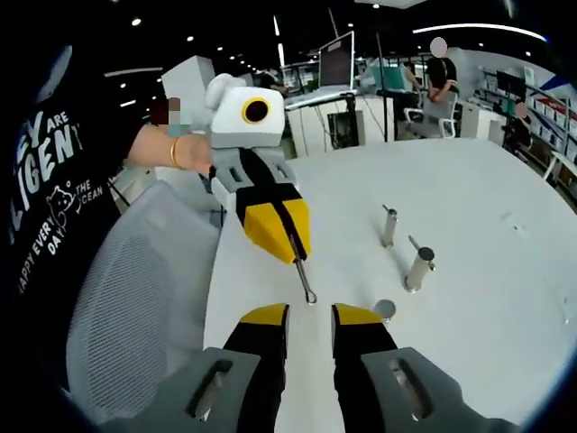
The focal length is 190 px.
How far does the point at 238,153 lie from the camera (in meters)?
0.17

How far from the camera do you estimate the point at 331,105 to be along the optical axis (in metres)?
1.63

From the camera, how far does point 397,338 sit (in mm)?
159

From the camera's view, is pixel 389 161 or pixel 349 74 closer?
pixel 389 161

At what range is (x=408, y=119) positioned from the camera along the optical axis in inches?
72.35

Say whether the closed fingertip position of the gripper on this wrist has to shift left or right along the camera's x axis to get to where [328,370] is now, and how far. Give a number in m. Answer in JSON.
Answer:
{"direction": "right", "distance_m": 0.025}

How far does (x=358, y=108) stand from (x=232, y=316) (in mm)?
2139

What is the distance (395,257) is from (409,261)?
0.02 m

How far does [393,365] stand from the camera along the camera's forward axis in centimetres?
4.7

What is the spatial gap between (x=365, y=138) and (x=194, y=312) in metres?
2.22

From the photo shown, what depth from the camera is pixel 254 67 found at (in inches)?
126.47

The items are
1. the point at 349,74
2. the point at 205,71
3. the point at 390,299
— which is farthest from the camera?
the point at 205,71

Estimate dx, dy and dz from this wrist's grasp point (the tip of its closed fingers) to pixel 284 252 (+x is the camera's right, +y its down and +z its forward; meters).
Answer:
(-0.015, -0.040, 0.001)

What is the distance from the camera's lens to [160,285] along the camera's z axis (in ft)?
0.75

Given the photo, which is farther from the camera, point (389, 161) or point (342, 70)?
point (342, 70)

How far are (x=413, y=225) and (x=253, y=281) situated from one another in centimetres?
26.5

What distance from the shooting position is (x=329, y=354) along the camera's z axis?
0.16 metres

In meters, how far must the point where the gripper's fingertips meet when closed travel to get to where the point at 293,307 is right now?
0.10

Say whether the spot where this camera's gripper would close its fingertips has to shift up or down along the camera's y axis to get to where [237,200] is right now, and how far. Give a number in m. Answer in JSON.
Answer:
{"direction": "up", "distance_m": 0.076}

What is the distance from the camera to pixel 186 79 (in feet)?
8.51

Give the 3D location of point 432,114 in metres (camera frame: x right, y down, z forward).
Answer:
(1.481, -1.188, 1.524)

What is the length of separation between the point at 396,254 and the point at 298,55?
15.209ft

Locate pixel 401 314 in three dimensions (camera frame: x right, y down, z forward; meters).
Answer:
(0.116, 0.110, 0.179)

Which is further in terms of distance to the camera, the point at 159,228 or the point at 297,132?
the point at 297,132

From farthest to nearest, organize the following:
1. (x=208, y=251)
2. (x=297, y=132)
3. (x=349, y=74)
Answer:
(x=297, y=132), (x=349, y=74), (x=208, y=251)

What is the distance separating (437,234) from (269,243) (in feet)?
0.88

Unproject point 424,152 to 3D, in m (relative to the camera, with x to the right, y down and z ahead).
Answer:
(0.378, -0.204, 0.471)
